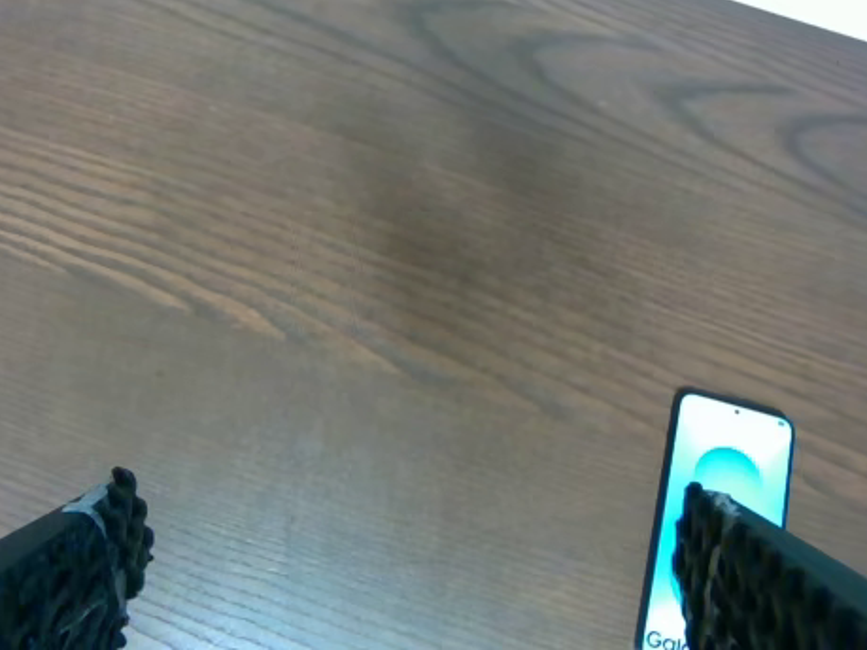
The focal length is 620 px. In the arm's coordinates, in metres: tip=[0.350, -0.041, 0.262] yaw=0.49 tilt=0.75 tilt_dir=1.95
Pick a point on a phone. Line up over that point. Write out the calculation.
Phone: pixel (728, 452)
Where the gripper would land: (364, 501)
Offset right in the picture: about 0.219 m
Offset up in the picture: about 0.030 m
Picture right, in the arm's axes = (cos(yaw), sin(yaw)) = (cos(0.49), sin(0.49)) = (0.882, 0.471)
Picture up, in the arm's axes = (-sin(yaw), cos(yaw)) = (-0.471, 0.882)
Move = offset right * picture right + offset up * picture up = 0.219 * (0.882, 0.471) + 0.030 * (-0.471, 0.882) = (0.179, 0.130) m
New position = tip + move = (0.350, -0.041) + (0.179, 0.130) = (0.529, 0.089) m
Distance to move = sqrt(0.179^2 + 0.130^2) = 0.221 m
Lined up before moving (within 0.02 m)? 0.221 >= 0.02, so no
